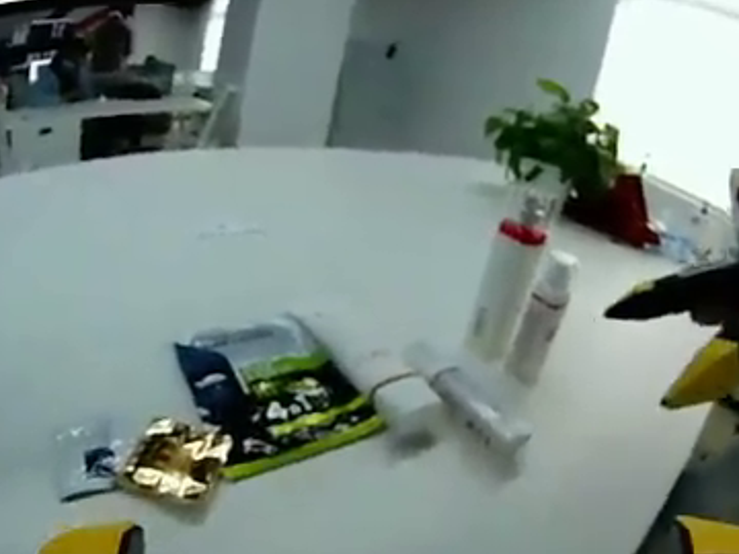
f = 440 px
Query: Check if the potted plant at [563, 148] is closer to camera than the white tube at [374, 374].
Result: No
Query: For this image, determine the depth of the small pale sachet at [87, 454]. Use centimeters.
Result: Close to 22.3cm.
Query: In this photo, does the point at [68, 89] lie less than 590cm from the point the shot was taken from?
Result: Yes
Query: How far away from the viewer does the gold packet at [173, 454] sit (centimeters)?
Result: Roughly 24.1cm.
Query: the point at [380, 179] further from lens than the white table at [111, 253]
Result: Yes
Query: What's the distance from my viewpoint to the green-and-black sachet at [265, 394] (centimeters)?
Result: The camera is 30.8cm from the green-and-black sachet at [265, 394].
